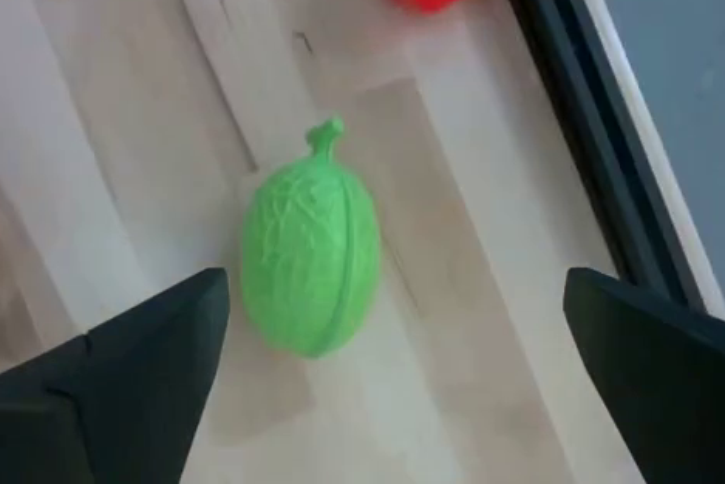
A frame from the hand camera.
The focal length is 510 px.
fingertips to the green wrinkled fruit = 60 mm
